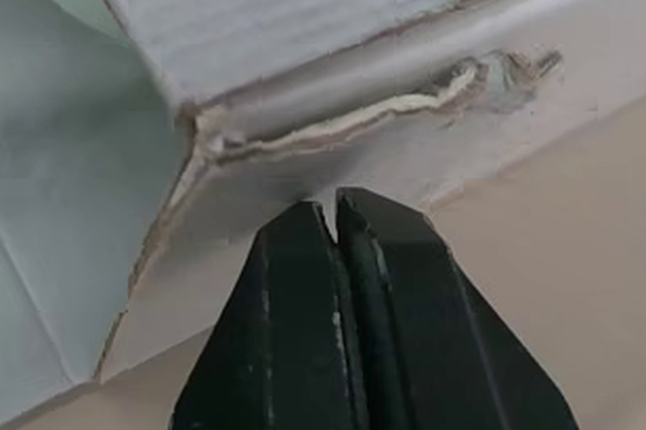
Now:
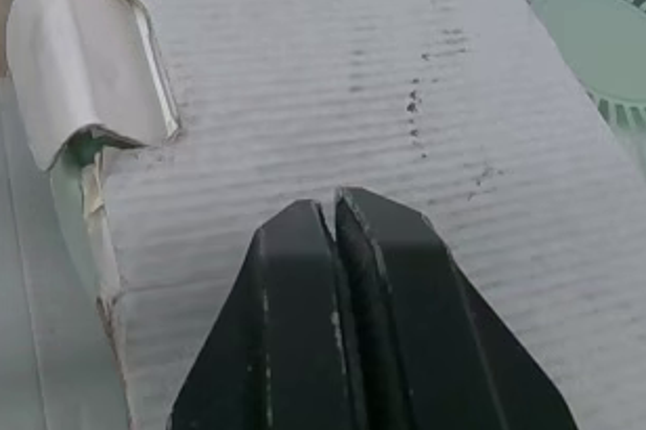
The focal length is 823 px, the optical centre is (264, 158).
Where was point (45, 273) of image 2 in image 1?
out of view
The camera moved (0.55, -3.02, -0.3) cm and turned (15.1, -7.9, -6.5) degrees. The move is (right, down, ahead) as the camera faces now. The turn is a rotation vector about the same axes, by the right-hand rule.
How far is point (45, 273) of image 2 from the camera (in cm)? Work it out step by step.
Same point in image 1: out of view, so can't triangulate
Depth by eye ≈ 17.7 cm
